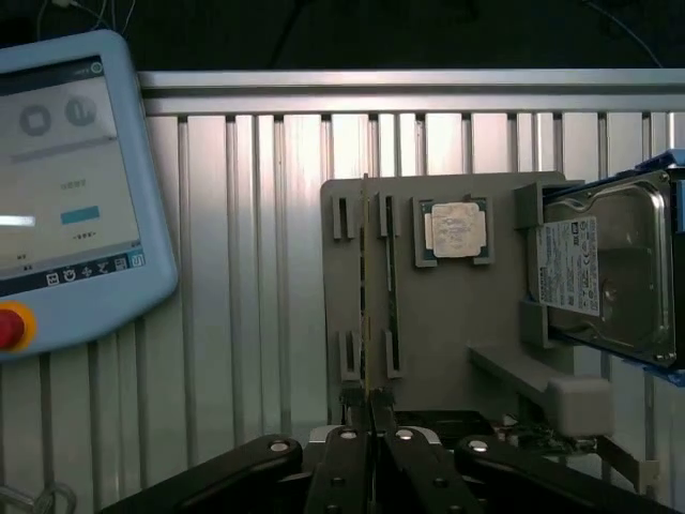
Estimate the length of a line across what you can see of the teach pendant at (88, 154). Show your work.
Actual span ≈ 23.0 cm
Edges: (88, 32), (88, 339)
Span in pixels = 339 − 32 = 307 px
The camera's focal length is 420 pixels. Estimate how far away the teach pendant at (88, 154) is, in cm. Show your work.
Depth = focal length × actual span ÷ span in pixels = 420 × 23.0 ÷ 307 = 31.5 cm
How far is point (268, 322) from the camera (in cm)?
35.1
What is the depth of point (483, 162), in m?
0.355
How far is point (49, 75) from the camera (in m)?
0.316
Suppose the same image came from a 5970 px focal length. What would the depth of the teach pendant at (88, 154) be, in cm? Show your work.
Depth = focal length × actual span ÷ span in pixels = 5970 × 23.0 ÷ 307 = 447.3 cm
